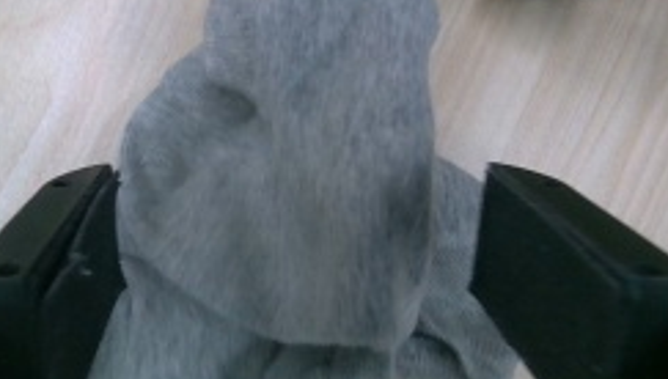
Which one is more in the foreground, the sock at (290, 155) or point (48, 303)? Answer in a sentence.
It looks like point (48, 303) is nearer.
Which of the two, point (320, 20) or point (108, 133), is further from the camera? Answer in a sentence.
It would be point (108, 133).
Distance of the sock at (290, 155) relative to point (48, 303)? Answer in a sentence.
I'd say 0.065m.
Which would the camera see as farther away: point (334, 245) or point (31, 97)? Tell me briefly.
Probably point (31, 97).
Tell me how far into the scene point (353, 127) sits, measured from the camera. Answer in a sentence.
I'd say 0.102m.
From where this photo was taken, how far away is point (380, 127)? Tell me briefly.
Around 0.100m.
